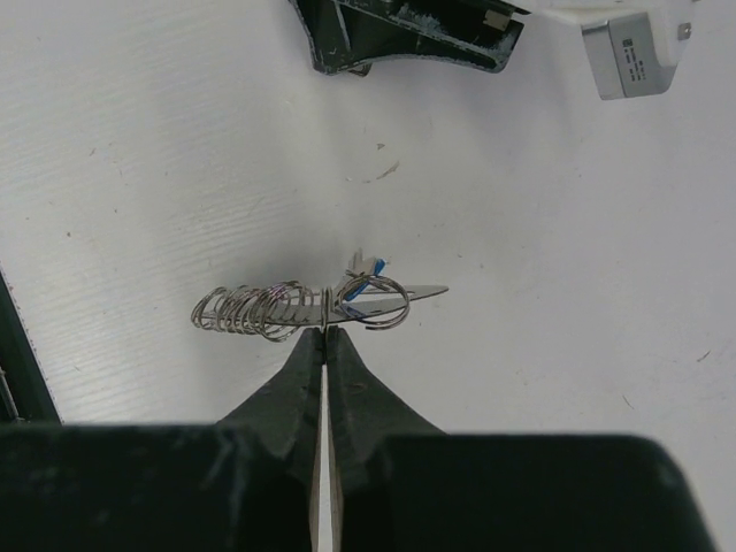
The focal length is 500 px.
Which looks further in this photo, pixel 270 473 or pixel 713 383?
pixel 713 383

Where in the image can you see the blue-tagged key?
(366,280)

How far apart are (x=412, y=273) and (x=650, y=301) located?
0.574 feet

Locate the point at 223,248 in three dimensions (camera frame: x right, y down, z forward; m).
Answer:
(-0.086, -0.016, 0.290)

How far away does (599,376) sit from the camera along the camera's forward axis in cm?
35.2

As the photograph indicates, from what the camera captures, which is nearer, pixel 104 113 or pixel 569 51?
pixel 104 113

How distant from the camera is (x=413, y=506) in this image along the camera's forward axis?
1.20 inches

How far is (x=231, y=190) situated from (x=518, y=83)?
0.649 feet

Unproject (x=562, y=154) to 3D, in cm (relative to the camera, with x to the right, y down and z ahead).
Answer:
(12.9, -8.1, 34.1)

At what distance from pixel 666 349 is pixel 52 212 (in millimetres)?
410

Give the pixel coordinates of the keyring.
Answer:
[261, 308]

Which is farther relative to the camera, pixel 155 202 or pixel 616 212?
pixel 616 212

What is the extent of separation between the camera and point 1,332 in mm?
264

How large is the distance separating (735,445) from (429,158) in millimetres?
310

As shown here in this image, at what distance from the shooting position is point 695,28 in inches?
14.30

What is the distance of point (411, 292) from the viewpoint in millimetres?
310

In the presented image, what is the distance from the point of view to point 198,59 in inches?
11.19

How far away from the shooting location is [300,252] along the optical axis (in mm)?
301

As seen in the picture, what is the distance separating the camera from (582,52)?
1.124 feet
